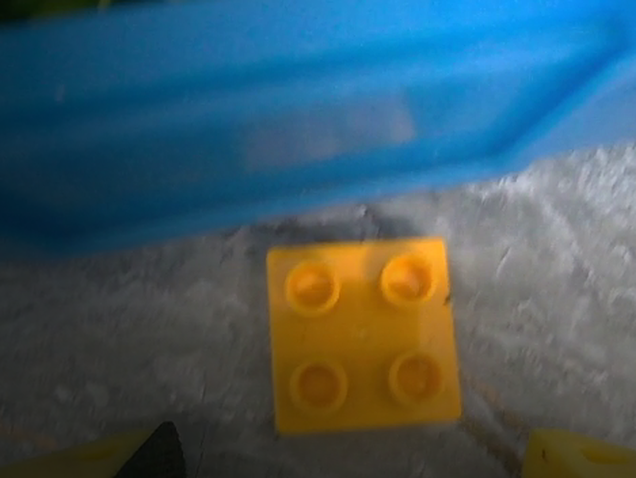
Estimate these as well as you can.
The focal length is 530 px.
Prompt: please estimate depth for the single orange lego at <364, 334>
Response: Looking through the camera, the single orange lego at <364, 334> is about 9.0 centimetres away.

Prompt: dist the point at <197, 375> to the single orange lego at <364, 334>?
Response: distance from the point at <197, 375> to the single orange lego at <364, 334> is roughly 3.3 centimetres

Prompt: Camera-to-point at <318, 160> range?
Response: The camera is separated from the point at <318, 160> by 6.7 centimetres.

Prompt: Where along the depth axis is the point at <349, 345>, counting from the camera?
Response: In this image, the depth of the point at <349, 345> is roughly 9.0 centimetres.

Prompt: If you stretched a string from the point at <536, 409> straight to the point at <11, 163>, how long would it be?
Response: Taking depth into account, the point at <536, 409> and the point at <11, 163> are 9.1 centimetres apart.

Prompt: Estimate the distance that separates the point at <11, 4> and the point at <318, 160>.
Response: distance from the point at <11, 4> to the point at <318, 160> is roughly 4.4 centimetres

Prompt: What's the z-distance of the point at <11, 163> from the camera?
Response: The range from the camera to the point at <11, 163> is 5.1 centimetres.

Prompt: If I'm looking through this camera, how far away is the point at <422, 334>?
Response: The point at <422, 334> lies at roughly 9.0 centimetres from the camera.

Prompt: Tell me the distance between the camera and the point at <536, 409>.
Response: In camera coordinates, the point at <536, 409> has a depth of 9.6 centimetres.

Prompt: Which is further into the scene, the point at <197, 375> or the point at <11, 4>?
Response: When the point at <197, 375> and the point at <11, 4> are compared by camera distance, the farther is the point at <197, 375>.

